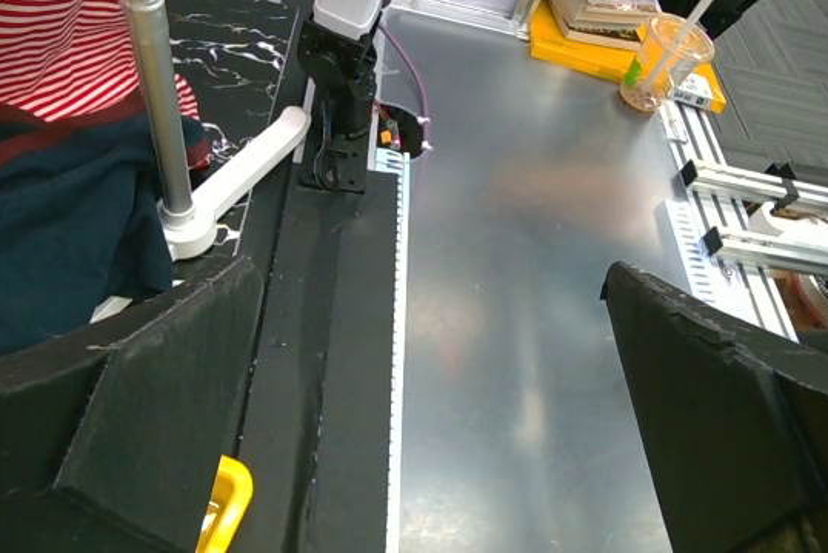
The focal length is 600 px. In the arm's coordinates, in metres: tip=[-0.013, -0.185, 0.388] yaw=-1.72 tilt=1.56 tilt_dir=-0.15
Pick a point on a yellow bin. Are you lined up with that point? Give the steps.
Yellow bin: at (233, 482)
Going straight down, the gripper lands at: (297, 537)
Error right in the image ≈ -0.050 m
Error up in the image ≈ 0.020 m
Image right, in the arm's axes = (cos(yaw), sin(yaw)) = (cos(-1.72), sin(-1.72)) = (-0.149, -0.989)
Image up, in the arm's axes = (-sin(yaw), cos(yaw)) = (0.989, -0.149)
Move = error right · image right + error up · image up = -0.050 · (-0.149, -0.989) + 0.020 · (0.989, -0.149) = (0.027, 0.046) m
Goal = tip + move = (-0.013, -0.185) + (0.027, 0.046) = (0.014, -0.139) m
Distance to move = √(0.027² + 0.046²) = 0.053 m
Lined up (within 0.02 m)? 0.053 ≥ 0.02, so no
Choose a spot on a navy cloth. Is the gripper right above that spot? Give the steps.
Navy cloth: at (56, 233)
Going straight down, the gripper lands at: (297, 537)
Error right in the image ≈ -0.200 m
Error up in the image ≈ 0.155 m
Image right, in the arm's axes = (cos(yaw), sin(yaw)) = (cos(-1.72), sin(-1.72)) = (-0.149, -0.989)
Image up, in the arm's axes = (-sin(yaw), cos(yaw)) = (0.989, -0.149)
Move = error right · image right + error up · image up = -0.200 · (-0.149, -0.989) + 0.155 · (0.989, -0.149) = (0.183, 0.175) m
Goal = tip + move = (-0.013, -0.185) + (0.183, 0.175) = (0.170, -0.010) m
Distance to move = √(0.183² + 0.175²) = 0.253 m
Lined up (within 0.02 m)? 0.253 ≥ 0.02, so no
